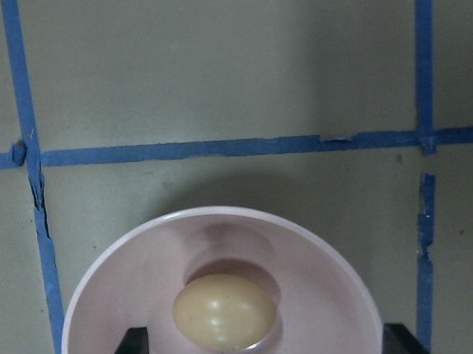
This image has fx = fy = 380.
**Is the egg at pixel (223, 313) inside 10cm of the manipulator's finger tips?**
yes

